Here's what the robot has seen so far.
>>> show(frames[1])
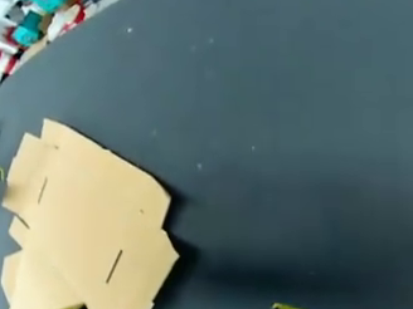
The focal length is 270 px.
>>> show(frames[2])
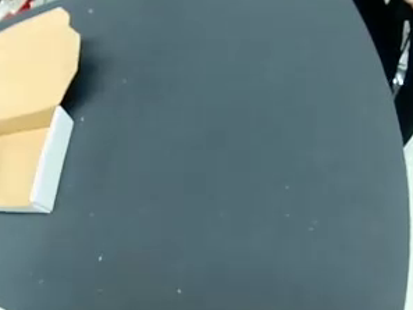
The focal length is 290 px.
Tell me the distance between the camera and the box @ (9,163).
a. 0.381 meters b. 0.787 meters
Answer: a
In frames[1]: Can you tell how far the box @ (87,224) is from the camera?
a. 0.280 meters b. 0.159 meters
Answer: a
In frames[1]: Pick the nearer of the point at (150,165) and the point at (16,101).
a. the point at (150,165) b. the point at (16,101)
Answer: a
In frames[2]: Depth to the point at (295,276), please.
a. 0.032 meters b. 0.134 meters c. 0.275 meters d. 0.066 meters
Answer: c
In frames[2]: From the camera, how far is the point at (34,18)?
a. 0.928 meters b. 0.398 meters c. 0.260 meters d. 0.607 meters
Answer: b
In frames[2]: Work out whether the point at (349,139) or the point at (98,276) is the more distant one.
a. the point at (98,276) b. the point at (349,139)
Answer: b
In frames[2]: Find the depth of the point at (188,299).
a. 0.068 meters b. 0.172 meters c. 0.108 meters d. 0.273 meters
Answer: d
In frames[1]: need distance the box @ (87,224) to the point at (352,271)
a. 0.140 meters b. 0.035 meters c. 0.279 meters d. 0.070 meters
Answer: c
